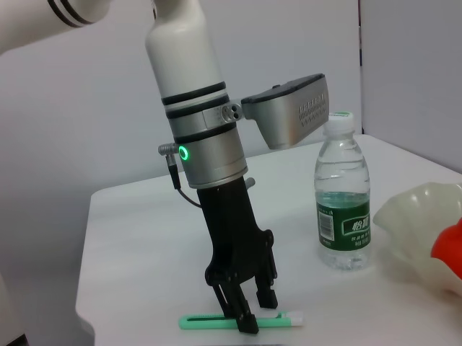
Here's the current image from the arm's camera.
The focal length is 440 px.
Ignore everything else; how wide is the bottle (cm)? 5.7 cm
What is the length of the bottle at its widest or tallest, whichever is longer (cm)? 18.0 cm
